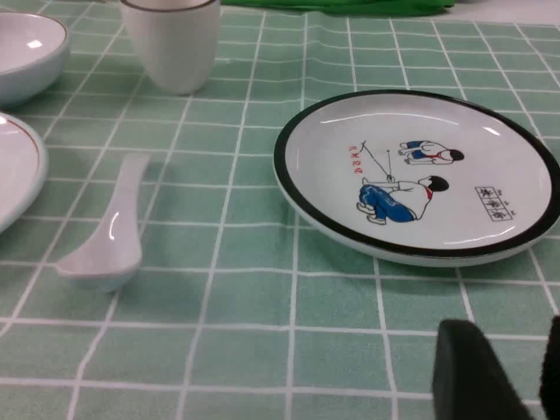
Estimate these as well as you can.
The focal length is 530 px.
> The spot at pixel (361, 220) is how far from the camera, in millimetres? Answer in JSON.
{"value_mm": 335}
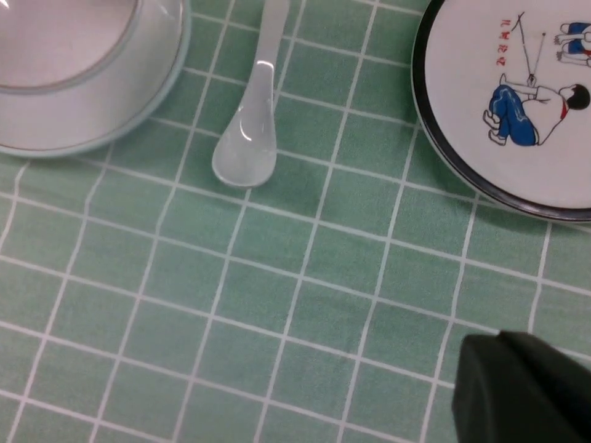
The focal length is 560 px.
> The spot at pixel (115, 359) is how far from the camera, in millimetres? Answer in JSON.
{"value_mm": 346}
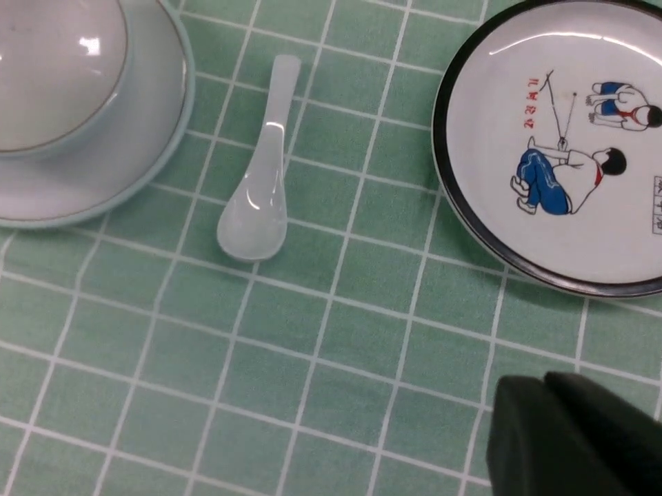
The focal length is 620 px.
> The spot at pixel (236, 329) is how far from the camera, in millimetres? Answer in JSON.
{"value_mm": 362}
